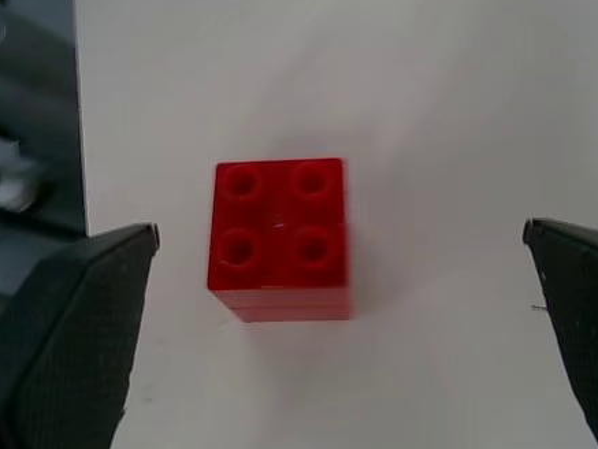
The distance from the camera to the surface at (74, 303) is 6.9 cm.
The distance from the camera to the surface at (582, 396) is 8.2 cm.
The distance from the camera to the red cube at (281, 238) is 12.1 cm.
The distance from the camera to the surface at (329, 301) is 12.7 cm.
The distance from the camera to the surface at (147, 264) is 9.8 cm.
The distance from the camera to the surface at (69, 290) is 7.0 cm.
